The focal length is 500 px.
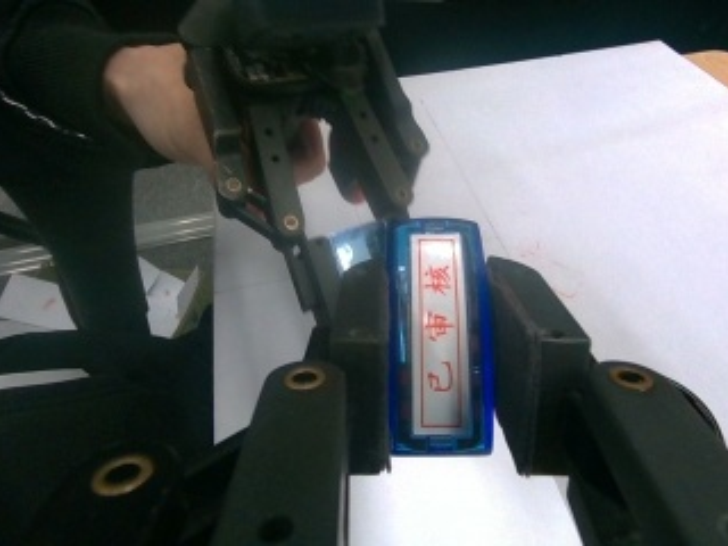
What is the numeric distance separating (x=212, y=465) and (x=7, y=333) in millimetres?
1318

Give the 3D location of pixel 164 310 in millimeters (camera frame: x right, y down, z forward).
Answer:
(-442, 84, 1131)

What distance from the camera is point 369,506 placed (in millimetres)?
236

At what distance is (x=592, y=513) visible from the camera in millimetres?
67

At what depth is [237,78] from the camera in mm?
172

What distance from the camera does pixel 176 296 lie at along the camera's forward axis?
3.790 ft

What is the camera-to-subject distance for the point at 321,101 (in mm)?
191

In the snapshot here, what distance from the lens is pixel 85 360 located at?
374mm

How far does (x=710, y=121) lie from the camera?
0.42 m

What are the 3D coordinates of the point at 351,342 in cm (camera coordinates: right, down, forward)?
(-0.2, 1.1, 7.6)

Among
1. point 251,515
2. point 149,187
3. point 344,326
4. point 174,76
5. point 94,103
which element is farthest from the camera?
point 149,187

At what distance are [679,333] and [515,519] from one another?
155mm

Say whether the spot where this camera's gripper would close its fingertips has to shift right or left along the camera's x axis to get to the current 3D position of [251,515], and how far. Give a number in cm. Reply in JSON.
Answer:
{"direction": "left", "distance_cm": 2.6}

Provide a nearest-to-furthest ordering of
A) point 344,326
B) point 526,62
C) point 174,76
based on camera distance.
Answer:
point 344,326 → point 174,76 → point 526,62

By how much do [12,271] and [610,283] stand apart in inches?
63.74

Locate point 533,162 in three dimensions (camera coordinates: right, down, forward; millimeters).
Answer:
(142, -92, 404)

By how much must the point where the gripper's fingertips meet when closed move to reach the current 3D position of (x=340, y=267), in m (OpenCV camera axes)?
(-0.023, -0.008, 0.059)

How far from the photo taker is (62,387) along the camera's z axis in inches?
11.66

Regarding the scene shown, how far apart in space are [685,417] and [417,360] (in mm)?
42

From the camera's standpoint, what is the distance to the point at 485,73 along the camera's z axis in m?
0.51

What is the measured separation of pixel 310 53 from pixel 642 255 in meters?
0.27

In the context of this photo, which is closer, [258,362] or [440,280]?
[440,280]

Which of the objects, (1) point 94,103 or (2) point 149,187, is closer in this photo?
(1) point 94,103

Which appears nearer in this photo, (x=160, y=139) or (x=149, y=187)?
(x=160, y=139)

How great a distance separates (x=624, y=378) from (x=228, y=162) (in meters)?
0.14

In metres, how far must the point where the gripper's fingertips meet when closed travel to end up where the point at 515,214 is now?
0.28

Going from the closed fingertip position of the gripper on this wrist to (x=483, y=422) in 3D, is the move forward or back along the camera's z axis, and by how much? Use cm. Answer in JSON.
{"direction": "back", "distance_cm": 2.6}
